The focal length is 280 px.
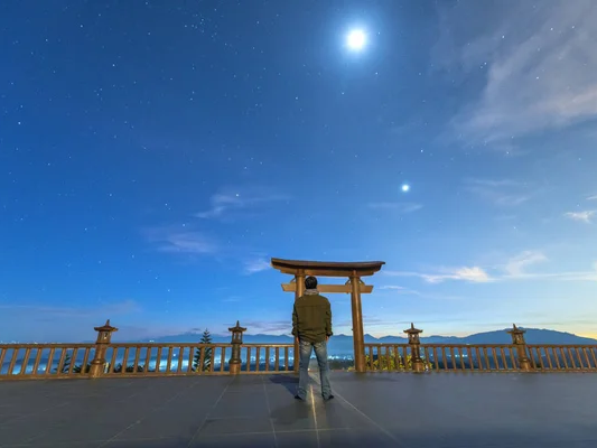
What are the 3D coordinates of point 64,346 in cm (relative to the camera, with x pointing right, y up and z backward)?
(-625, -340, -795)

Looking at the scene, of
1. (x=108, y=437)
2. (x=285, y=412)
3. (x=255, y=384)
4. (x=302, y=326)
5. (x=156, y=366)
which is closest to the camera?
(x=108, y=437)

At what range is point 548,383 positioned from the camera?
5.86 meters

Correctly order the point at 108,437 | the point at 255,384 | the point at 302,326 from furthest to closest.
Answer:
the point at 255,384 → the point at 302,326 → the point at 108,437

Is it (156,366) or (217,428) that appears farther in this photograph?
(156,366)

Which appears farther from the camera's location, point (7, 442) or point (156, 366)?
point (156, 366)

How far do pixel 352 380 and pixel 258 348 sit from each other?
2902 mm

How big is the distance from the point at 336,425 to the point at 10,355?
9263 mm

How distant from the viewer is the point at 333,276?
9410 millimetres

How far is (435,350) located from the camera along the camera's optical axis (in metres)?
8.84

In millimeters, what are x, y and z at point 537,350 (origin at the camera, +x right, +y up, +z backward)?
(7598, -4116, -8574)

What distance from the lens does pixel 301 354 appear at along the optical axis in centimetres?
435

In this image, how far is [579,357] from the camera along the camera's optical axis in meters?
8.81

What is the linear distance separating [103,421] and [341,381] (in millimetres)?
4452

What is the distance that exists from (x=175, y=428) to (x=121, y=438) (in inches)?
17.9

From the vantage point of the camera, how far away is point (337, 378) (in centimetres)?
670

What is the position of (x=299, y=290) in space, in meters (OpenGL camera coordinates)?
(0.07, -2.20, -8.85)

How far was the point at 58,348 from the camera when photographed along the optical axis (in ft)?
26.9

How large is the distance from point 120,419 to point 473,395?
4938 millimetres

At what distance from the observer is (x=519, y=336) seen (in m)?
9.31

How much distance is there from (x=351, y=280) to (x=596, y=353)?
28.1 ft

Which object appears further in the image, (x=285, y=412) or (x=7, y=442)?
(x=285, y=412)

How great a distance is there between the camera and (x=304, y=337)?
439 centimetres
